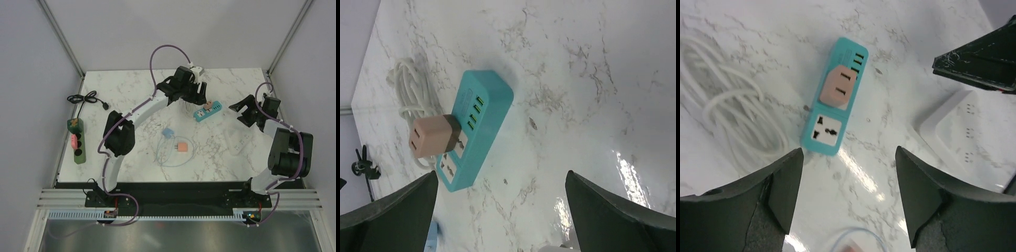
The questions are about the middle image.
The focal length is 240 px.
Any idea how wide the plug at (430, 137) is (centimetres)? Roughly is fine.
To fit around the plug at (430, 137), the fingers should spread 5cm.
